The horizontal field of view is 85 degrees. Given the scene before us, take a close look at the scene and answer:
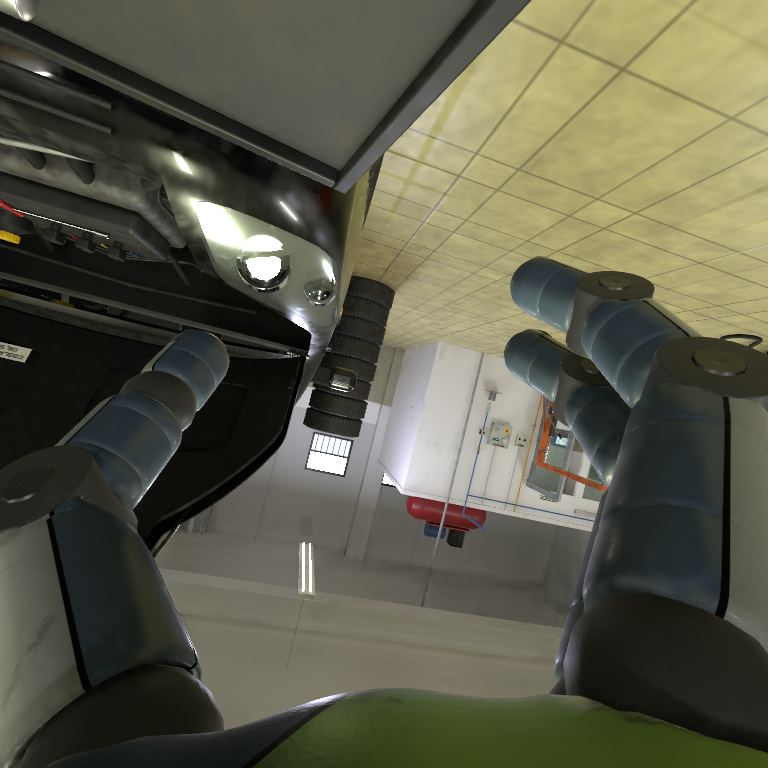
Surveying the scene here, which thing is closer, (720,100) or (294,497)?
(720,100)

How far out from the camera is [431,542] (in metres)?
9.74

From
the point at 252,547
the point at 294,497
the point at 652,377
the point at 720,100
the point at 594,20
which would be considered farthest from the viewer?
the point at 294,497

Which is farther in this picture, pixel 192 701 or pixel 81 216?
pixel 81 216

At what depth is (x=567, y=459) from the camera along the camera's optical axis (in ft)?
20.89

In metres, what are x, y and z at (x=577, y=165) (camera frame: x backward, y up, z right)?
(-1.672, 0.881, 0.781)

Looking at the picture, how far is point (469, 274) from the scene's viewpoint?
329.0 cm

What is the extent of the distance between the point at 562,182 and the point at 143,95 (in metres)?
1.93

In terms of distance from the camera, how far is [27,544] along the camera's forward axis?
0.06 m

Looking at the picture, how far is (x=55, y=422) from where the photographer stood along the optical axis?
1.30 metres

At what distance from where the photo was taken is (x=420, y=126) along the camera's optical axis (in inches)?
65.77

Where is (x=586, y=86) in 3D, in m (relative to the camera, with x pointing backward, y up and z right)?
(-1.292, 0.927, 0.631)

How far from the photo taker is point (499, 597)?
9056 millimetres

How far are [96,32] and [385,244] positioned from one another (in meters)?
2.97

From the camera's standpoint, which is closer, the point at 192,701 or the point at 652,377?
the point at 192,701

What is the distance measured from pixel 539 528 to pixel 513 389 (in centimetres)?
487.5

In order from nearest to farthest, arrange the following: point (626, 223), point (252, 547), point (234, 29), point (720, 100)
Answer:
point (234, 29), point (720, 100), point (626, 223), point (252, 547)

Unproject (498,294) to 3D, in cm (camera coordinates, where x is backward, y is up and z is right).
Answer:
(-362.2, 78.2, 100.1)

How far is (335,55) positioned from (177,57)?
10.5cm

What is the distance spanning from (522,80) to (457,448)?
6.14 meters

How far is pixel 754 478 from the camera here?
5.0 centimetres

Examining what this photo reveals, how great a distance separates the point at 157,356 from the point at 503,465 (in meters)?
7.56

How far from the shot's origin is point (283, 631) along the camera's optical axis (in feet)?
19.84
